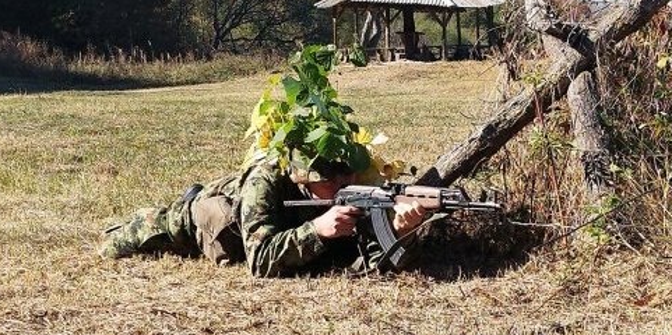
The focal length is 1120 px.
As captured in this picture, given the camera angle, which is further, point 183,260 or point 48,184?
point 48,184

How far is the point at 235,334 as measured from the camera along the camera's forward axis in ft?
15.6

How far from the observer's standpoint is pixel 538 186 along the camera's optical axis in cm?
622

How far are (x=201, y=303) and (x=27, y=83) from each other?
2627 centimetres

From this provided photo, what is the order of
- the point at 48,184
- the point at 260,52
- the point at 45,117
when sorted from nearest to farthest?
the point at 48,184, the point at 45,117, the point at 260,52

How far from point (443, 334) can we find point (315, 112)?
64.3 inches

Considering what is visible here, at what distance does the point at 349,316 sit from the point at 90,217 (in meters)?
3.44

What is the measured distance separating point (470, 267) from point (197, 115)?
13243 millimetres

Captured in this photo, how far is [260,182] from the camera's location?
5935mm

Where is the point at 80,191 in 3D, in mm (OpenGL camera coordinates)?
(-2066, -195, -9043)

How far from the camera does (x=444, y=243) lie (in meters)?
6.05

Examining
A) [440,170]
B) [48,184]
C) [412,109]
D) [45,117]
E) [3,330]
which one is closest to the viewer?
[3,330]

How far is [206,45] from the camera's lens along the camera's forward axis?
4582cm

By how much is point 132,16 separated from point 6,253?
112 feet

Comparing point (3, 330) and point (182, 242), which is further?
point (182, 242)

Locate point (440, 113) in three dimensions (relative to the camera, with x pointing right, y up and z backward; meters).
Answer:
(1.78, 0.92, -19.02)

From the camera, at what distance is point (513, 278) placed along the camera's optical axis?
5571 mm

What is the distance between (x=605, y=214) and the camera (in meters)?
5.66

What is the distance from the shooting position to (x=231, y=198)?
6191 millimetres

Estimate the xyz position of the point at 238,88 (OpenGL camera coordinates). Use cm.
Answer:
(-266, 215, -3035)

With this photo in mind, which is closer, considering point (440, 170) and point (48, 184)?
point (440, 170)

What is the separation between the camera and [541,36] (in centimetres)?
635

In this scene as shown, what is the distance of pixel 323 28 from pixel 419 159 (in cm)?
3862
